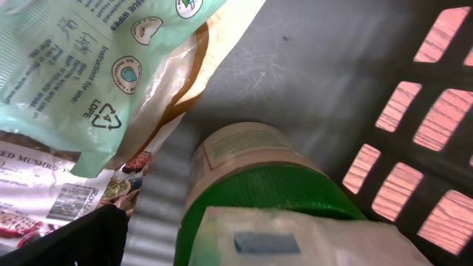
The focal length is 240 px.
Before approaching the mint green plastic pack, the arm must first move 1.9 inches to the left and 2.5 inches up.
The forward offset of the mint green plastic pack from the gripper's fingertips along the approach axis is 0.5 inches.
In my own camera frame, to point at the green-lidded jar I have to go up.
